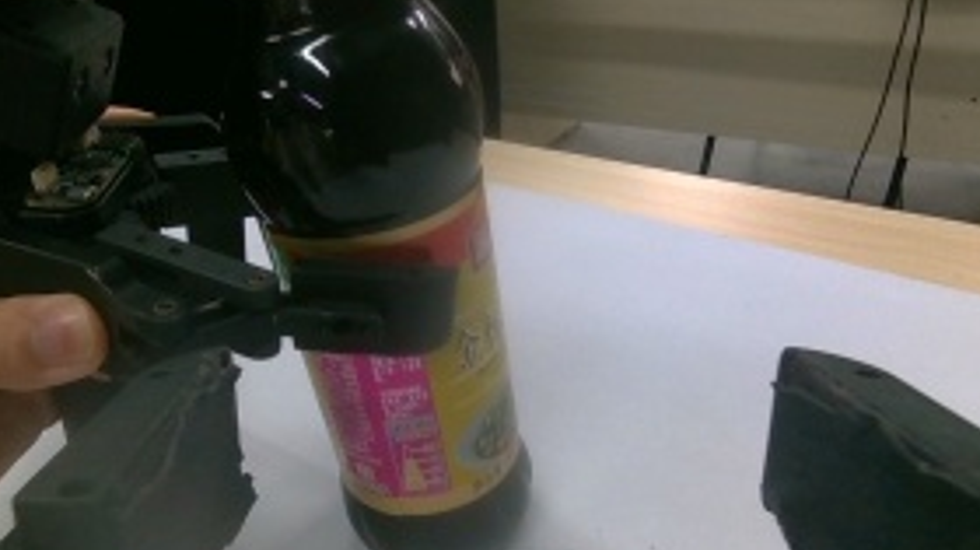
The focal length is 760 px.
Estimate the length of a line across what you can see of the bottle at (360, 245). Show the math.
Real size ≈ 5.0 cm
Edge pixels: (288, 255), (489, 228)
Size in pixels = √((489 − 288)² + (255 − 228)²) = 203 px
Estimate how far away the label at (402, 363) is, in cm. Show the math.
Real size ≈ 5.3 cm
Edge pixels: (315, 384), (503, 339)
Size in pixels = √((503 − 315)² + (384 − 339)²) = 193 px
Distance from the camera = focal length × real size ÷ size in pixels = 760 × 5.3 ÷ 193 = 20.9 cm
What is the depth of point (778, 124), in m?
1.421
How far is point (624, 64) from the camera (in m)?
1.539
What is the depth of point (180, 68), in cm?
106.1
